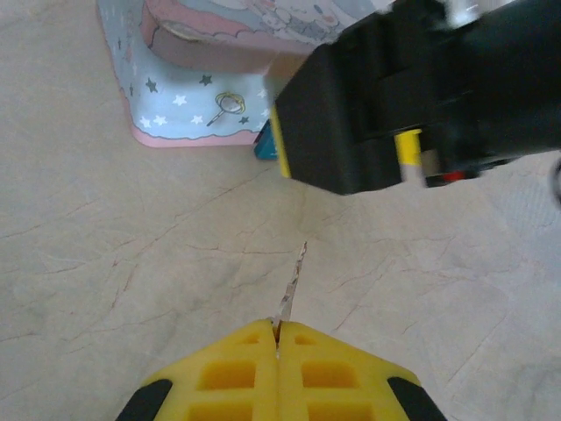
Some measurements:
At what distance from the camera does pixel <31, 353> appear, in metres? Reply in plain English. The estimated depth of pixel <31, 353> from the camera is 0.125 metres.
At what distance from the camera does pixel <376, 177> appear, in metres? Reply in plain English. The estimated depth of pixel <376, 177> from the camera is 0.132 metres.
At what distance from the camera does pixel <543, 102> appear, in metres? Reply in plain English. The estimated depth of pixel <543, 102> from the camera is 0.104 metres.
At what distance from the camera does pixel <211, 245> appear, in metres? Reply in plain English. The estimated depth of pixel <211, 245> from the camera is 0.180 metres.
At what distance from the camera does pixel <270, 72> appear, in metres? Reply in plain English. The estimated depth of pixel <270, 72> from the camera is 0.167 metres.
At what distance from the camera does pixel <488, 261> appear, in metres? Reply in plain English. The estimated depth of pixel <488, 261> from the camera is 0.289 metres.
